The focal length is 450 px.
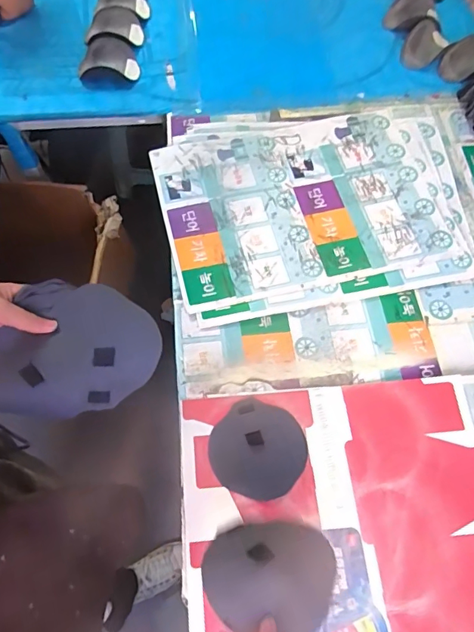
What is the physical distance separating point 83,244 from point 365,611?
108.3 centimetres

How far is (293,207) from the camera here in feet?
3.069

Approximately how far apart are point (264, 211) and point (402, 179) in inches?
12.16

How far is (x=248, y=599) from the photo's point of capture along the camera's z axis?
0.490 m

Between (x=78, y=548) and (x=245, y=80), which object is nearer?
(x=78, y=548)

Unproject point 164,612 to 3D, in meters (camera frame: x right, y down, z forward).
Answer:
(-0.212, 0.865, 1.302)

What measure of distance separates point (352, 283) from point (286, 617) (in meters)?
0.564

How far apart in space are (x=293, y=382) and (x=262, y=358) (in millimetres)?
68

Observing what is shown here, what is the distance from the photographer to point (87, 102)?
1070 millimetres

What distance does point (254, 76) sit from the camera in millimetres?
1104

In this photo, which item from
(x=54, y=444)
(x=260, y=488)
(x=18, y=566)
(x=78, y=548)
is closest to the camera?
(x=18, y=566)

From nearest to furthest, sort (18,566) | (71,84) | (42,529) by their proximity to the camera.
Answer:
(18,566), (42,529), (71,84)

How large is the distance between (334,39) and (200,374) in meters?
0.963

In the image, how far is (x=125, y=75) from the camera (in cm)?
108.0

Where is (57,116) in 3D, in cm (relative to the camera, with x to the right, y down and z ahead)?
(-41.7, -46.1, 104.5)

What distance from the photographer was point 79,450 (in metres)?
1.350

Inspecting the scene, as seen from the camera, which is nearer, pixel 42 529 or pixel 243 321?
pixel 42 529

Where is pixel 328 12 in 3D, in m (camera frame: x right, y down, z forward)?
(0.246, -0.820, 1.255)

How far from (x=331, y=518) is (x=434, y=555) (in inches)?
6.14

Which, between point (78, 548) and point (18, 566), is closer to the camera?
point (18, 566)

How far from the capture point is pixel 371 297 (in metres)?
0.854

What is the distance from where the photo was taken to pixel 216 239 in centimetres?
88.5

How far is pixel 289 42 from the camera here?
1180 mm
